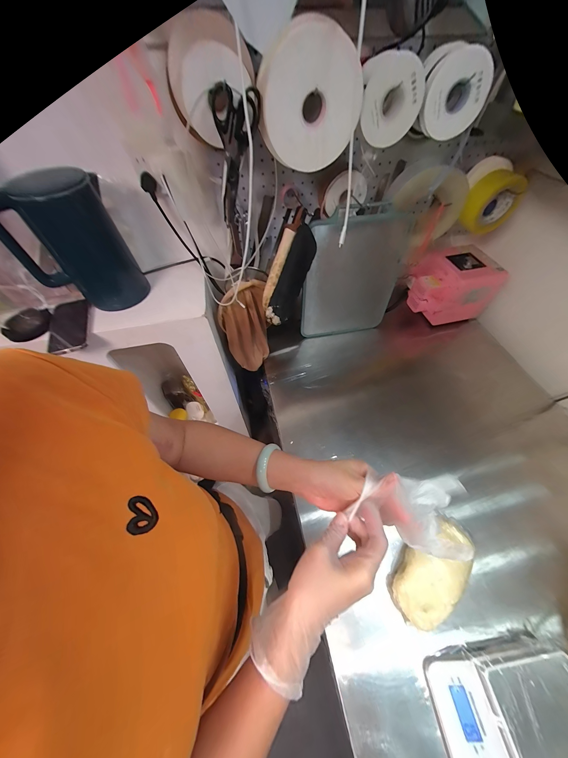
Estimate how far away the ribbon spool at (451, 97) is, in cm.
41.9
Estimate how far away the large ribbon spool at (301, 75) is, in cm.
38.1
